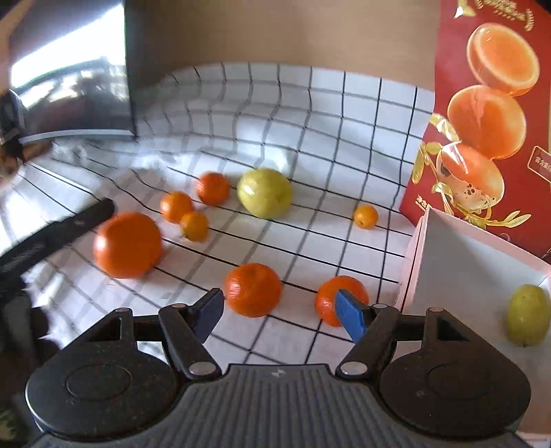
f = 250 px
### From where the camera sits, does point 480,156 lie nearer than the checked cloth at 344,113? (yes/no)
Yes.

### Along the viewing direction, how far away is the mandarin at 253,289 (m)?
It's about 0.206 m away.

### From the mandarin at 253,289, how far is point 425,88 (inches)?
Best guess: 12.3 in.

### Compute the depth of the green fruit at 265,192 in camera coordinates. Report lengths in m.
0.287 m, roughly.

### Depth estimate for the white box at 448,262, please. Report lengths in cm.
24.7 cm or so.

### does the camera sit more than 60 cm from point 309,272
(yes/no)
No.

